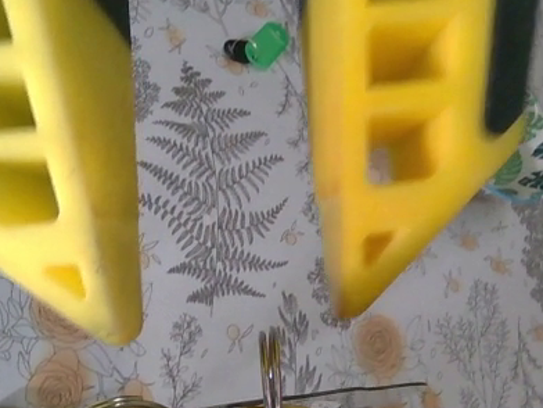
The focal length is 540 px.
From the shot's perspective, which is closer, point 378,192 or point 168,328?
point 378,192

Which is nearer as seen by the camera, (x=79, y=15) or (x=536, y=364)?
(x=79, y=15)

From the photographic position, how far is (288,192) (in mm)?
360

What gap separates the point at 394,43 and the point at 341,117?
12 mm

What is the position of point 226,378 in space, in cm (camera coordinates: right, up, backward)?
(-2.5, -9.7, -29.6)

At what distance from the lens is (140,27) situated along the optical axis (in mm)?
350

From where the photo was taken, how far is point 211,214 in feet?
1.074

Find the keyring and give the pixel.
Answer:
[273,375]

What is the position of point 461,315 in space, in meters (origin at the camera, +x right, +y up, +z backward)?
(0.141, -0.082, -0.396)

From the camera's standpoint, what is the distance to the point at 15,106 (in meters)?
0.077

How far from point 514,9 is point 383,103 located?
2.0cm

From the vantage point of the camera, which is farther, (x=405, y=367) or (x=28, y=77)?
(x=405, y=367)

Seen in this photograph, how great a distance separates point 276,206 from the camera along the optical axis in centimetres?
35.1

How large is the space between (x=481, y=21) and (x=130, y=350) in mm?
252

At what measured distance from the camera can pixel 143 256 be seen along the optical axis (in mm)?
299

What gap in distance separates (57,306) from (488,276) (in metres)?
0.402

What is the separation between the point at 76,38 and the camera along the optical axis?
3.10 inches

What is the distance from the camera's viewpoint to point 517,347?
0.412 metres
